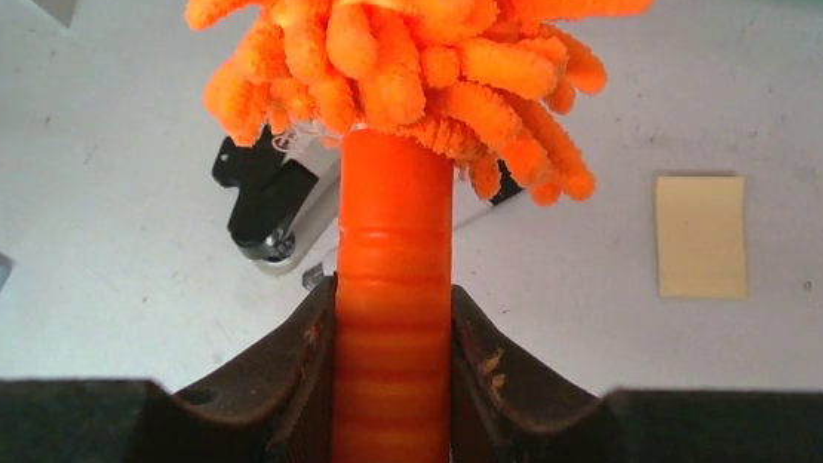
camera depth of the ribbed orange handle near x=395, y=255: 12 cm.
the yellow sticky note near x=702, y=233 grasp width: 5 cm.
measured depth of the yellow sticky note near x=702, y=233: 36 cm.
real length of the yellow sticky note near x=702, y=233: 7 cm.
